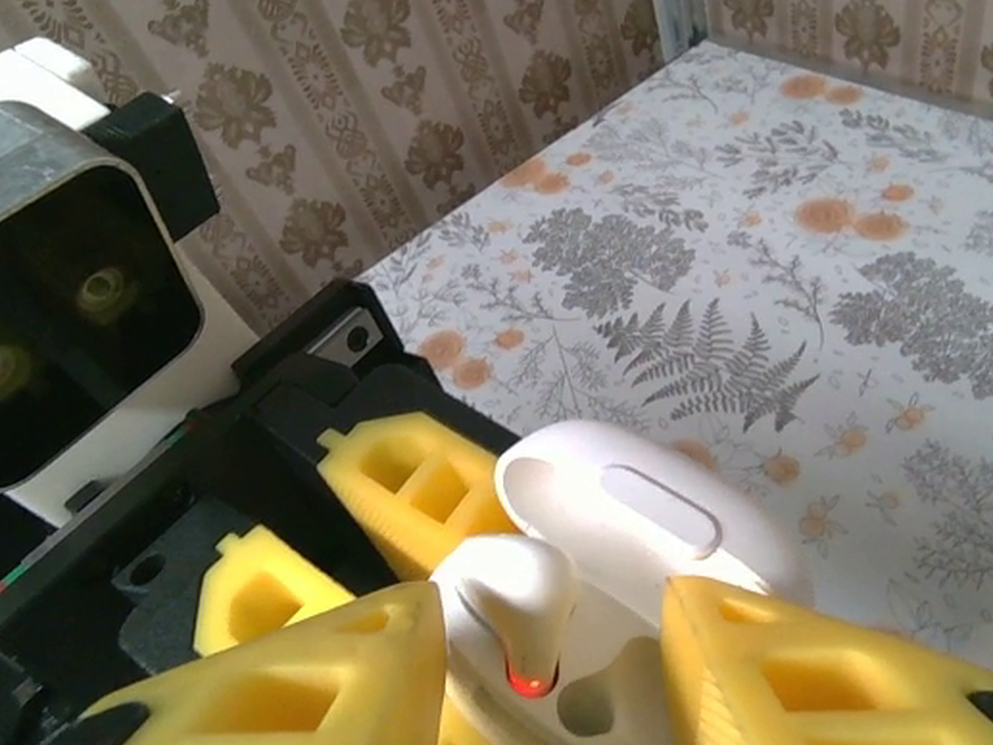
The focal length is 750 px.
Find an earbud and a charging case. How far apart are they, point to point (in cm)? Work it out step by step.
Earbud: pixel (519, 580), depth ≈ 8.9 cm
Charging case: pixel (638, 513), depth ≈ 9.2 cm
Difference in the image plane ≈ 1.6 cm
Depth difference = 9.2 - 8.9 = 0.3 cm
Straight-line distance = √(difference in the image plane² + depth difference²) = √(1.6² + 0.3²) = 1.6 cm
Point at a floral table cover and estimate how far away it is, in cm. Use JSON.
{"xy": [869, 300], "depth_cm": 49.3}
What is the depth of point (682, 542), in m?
0.089
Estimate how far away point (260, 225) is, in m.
0.677
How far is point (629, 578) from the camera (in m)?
0.100
